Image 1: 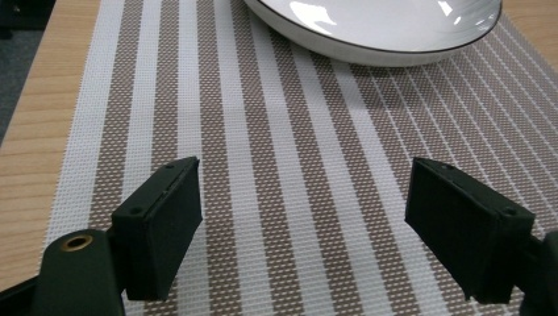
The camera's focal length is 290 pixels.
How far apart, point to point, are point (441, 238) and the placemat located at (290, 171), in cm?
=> ~7.0 centimetres
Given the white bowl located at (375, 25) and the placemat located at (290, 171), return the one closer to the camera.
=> The placemat
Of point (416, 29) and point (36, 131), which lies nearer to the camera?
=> Point (36, 131)
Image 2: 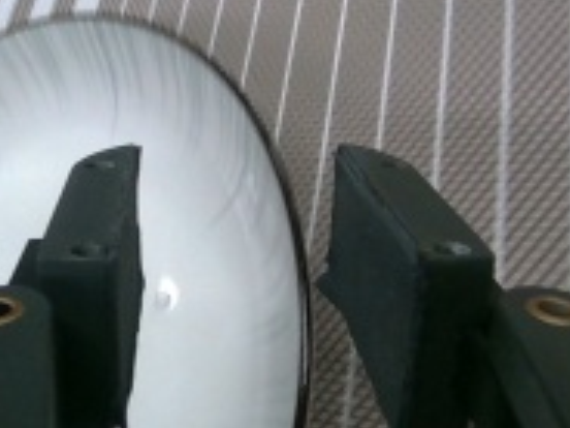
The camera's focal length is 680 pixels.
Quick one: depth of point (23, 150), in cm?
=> ~18.8 centimetres
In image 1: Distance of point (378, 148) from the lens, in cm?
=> ~14.8 centimetres
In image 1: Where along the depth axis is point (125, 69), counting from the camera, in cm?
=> ~15.4 centimetres
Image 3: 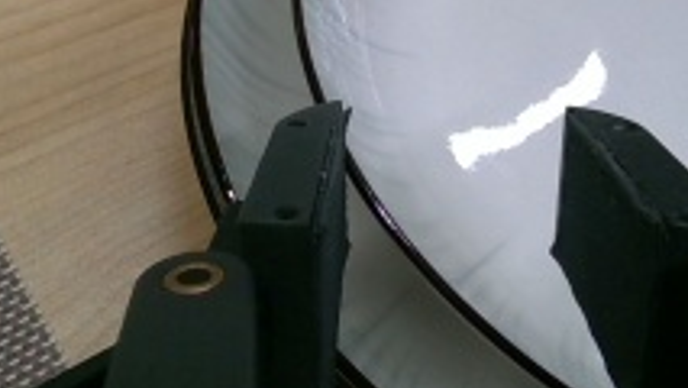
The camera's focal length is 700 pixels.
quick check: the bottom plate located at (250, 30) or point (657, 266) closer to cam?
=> Point (657, 266)
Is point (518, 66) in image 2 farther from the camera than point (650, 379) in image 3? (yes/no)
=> Yes
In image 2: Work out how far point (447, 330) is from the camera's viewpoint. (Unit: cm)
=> ~7.9 centimetres
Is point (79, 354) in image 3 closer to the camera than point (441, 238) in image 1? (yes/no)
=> No
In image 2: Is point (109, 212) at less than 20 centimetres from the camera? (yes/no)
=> Yes
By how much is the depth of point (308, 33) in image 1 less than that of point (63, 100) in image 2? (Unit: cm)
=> 2.9 centimetres
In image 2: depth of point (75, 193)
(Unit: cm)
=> ~8.6 centimetres
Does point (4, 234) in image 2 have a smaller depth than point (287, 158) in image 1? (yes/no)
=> No
